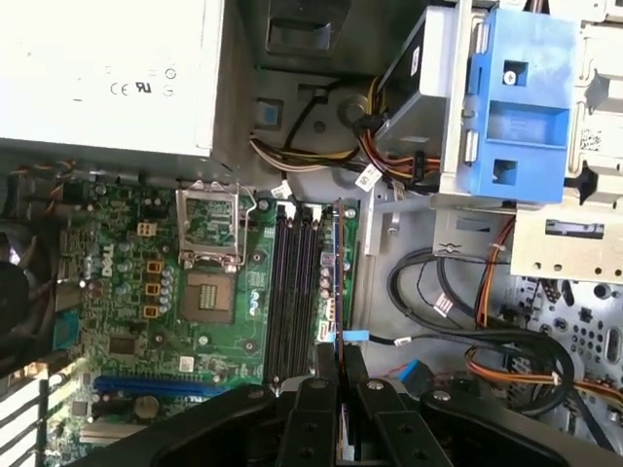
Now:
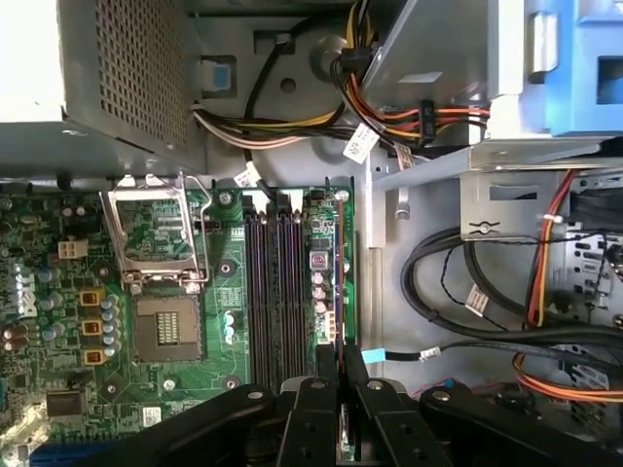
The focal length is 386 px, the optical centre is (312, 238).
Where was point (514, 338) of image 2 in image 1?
[466, 334]
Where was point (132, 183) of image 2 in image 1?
[201, 186]
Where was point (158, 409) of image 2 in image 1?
[192, 358]
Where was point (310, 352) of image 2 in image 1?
[312, 330]
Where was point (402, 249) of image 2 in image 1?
[391, 258]
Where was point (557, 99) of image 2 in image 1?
[474, 177]
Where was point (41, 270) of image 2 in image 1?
[121, 242]
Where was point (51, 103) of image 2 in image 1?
[204, 147]
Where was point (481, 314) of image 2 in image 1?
[445, 315]
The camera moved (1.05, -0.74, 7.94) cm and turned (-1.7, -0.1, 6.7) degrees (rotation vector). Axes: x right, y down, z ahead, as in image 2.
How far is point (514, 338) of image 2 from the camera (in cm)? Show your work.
Same point in image 1: (466, 334)
Lens distortion: small
Without the rotation = (466, 334) rotated by (1.7, 0.1, -6.7) degrees = (475, 304)
Disparity in x = 475 − 514 = -39 px
Pixels from centre = 475 − 312 = 163 px
Depth = (focal length × move right − pixels from centre × move ahead) ÷ disparity = (386 × 1.05 − 163 × 7.94) ÷ (-39) = (405.3 − 1294.22) ÷ (-39) = -888.92 ÷ (-39) = 22.8 cm
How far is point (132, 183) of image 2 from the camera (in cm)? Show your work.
Same point in image 1: (201, 186)
Lens distortion: small
Without the rotation = (201, 186) rotated by (1.7, 0.1, -6.7) degrees = (195, 188)
Disparity in x = 195 − 132 = 63 px
Pixels from centre = 195 − 312 = -117 px
Depth = (focal length × move right − pixels from centre × move ahead) ÷ disparity = (386 × 1.05 − (-117) × 7.94) ÷ 63 = (405.3 − (-928.98)) ÷ 63 = 1334.28 ÷ 63 = 21.2 cm
